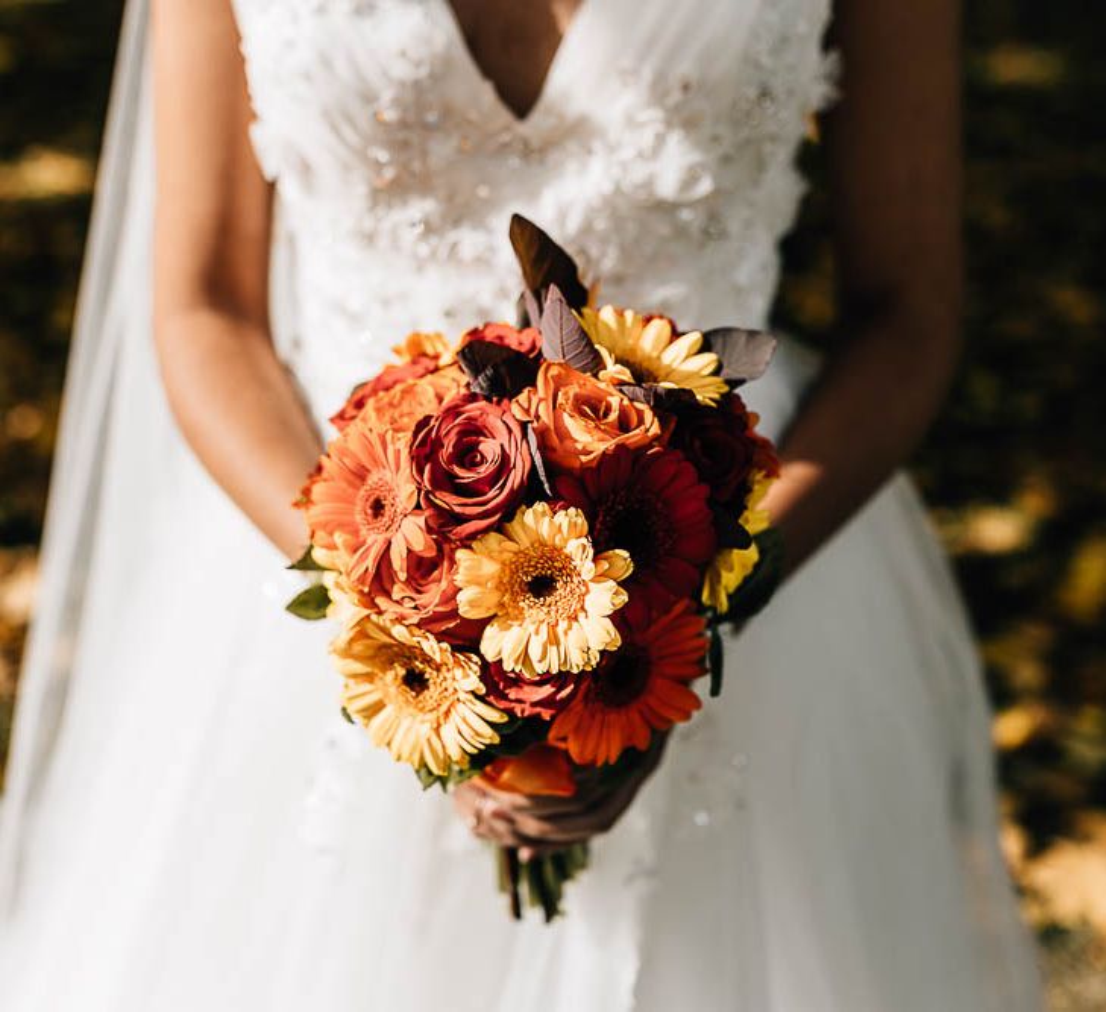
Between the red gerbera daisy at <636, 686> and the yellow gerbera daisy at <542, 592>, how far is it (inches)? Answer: 3.4
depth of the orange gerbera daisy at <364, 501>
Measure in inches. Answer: 42.0
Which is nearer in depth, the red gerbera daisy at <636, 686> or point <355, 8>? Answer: red gerbera daisy at <636, 686>
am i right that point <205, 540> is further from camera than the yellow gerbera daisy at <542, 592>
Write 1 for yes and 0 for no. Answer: 1
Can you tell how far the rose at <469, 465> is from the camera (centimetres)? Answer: 103.2
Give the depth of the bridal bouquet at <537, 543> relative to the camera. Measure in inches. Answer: 40.2
